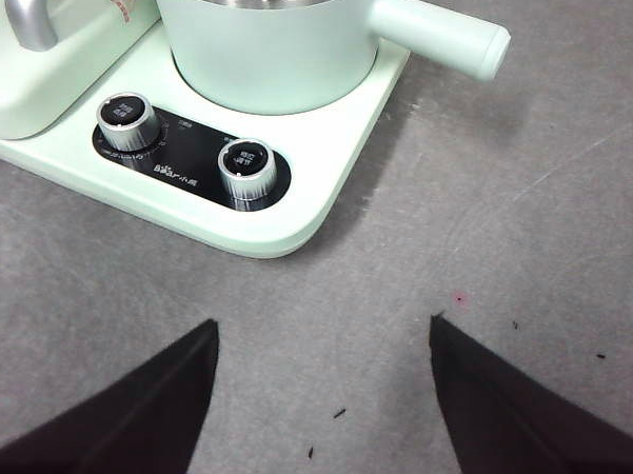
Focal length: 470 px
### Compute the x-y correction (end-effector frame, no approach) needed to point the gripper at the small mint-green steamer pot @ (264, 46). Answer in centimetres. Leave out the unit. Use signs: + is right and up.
-3.3, 6.6

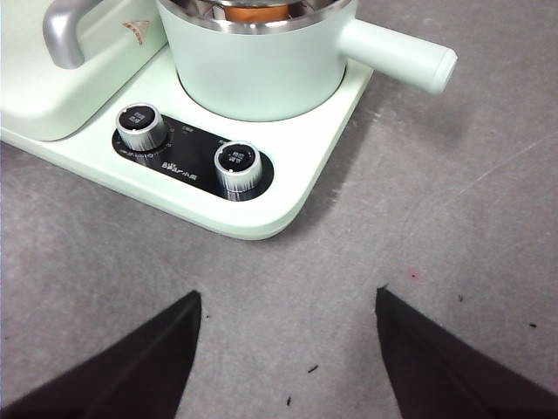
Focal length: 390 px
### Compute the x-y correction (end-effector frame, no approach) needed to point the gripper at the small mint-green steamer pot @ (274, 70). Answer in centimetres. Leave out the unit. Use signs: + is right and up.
-0.9, 6.2

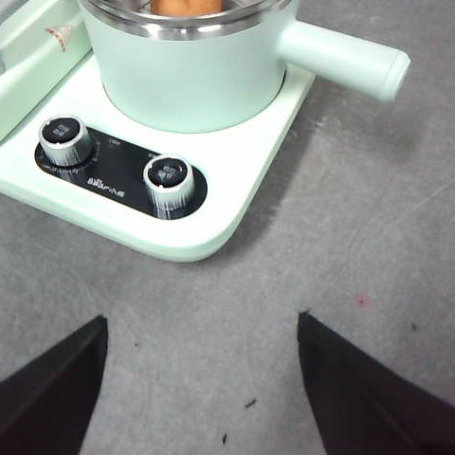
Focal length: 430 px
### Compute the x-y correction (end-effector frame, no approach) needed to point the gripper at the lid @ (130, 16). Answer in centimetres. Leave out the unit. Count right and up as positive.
-4.2, 9.6

